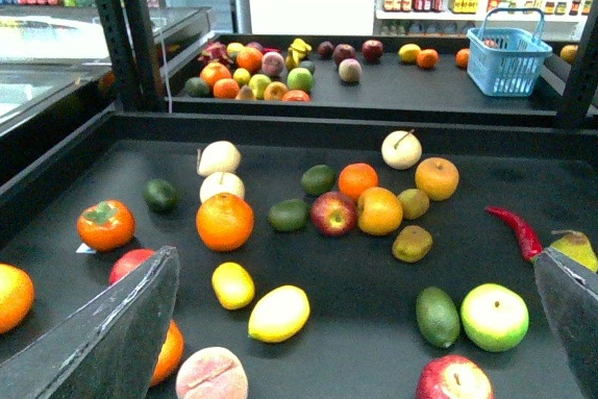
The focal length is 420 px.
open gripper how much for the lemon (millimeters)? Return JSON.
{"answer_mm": 66}
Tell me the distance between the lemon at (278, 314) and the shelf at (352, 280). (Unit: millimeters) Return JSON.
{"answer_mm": 163}
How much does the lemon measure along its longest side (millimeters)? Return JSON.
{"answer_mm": 93}
